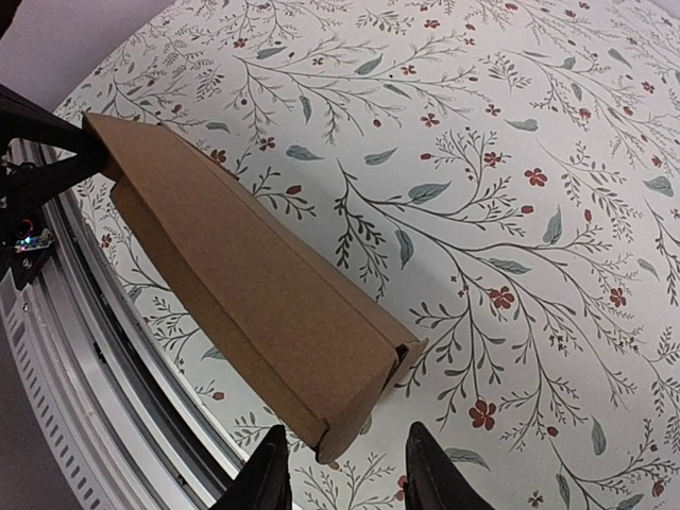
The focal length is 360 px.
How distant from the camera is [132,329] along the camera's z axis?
25.3cm

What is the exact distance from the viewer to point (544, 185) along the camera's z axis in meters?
0.233

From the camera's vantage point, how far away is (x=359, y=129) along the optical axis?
27.4cm

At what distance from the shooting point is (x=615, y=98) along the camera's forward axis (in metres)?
0.248

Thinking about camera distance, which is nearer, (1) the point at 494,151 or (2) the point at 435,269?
(2) the point at 435,269

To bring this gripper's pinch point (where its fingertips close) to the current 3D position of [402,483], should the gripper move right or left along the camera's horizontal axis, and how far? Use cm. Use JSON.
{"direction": "right", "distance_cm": 3.5}

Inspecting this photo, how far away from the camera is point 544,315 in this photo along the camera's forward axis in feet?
0.668

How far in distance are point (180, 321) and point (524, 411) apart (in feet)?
0.787

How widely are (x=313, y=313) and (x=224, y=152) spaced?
213mm

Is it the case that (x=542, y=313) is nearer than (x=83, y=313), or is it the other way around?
(x=542, y=313)

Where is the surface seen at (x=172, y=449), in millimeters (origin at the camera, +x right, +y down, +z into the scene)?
(-119, 139, 211)

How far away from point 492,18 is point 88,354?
501mm

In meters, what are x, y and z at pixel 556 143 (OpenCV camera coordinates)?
(0.169, -0.086, 0.242)

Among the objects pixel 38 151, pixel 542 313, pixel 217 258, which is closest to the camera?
pixel 217 258

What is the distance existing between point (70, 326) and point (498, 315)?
0.347 m

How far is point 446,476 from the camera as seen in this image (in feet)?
0.209

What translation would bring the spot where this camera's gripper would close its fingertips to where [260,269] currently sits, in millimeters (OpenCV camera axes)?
(-32, -46, 43)

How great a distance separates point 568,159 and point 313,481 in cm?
29.0

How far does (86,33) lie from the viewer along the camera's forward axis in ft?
1.273

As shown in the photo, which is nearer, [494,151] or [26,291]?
[494,151]

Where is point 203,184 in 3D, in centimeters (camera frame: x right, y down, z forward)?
(-6.5, -3.2, 16.0)

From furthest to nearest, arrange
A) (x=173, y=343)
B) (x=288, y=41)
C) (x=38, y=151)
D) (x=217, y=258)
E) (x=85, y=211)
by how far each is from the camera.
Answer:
(x=38, y=151) > (x=288, y=41) > (x=85, y=211) > (x=173, y=343) > (x=217, y=258)

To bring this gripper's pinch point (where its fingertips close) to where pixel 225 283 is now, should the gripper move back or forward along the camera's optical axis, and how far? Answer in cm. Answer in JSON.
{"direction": "forward", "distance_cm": 3.0}

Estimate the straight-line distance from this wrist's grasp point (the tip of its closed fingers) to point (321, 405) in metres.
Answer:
0.015

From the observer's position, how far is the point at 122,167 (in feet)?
0.445

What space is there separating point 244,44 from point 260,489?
406 mm

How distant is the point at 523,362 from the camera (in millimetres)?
197
